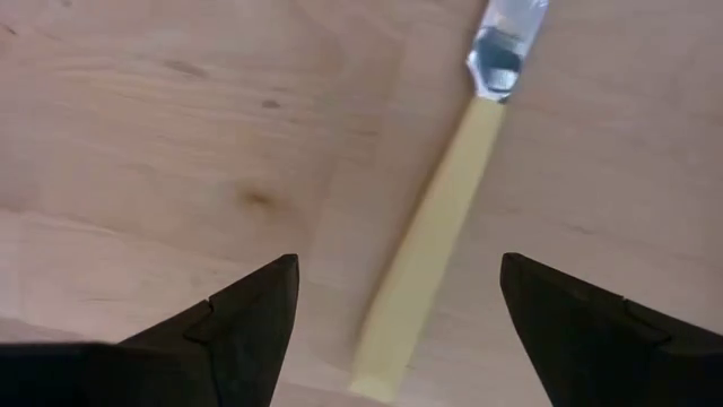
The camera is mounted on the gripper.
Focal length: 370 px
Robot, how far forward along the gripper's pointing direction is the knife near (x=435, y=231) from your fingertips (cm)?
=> Along where the gripper points, the separation between its tips and the knife near (x=435, y=231) is 2.6 cm.
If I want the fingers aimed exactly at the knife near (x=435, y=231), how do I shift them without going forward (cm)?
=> The gripper is lined up with the knife near (x=435, y=231) once it moves 1.6 cm to the right and 0.0 cm up.
